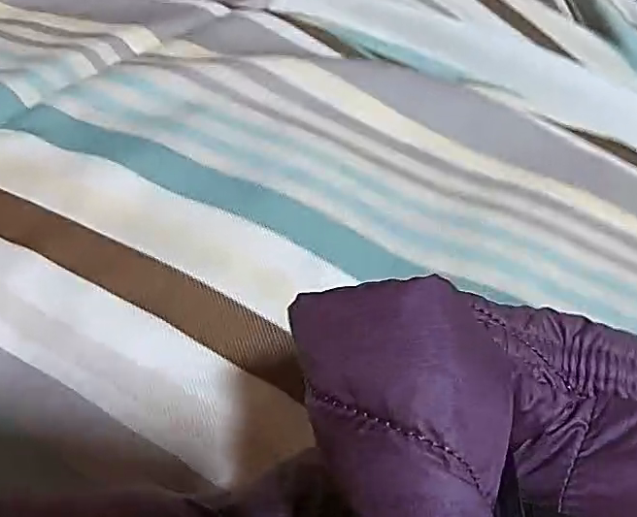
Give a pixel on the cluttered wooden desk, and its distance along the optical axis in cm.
I don't see the cluttered wooden desk anywhere in the frame.
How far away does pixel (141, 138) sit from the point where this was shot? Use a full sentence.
Relative to the camera, pixel (141, 138) sits at a depth of 22.9 centimetres.
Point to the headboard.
I can't spot any headboard.
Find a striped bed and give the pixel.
(78, 177)
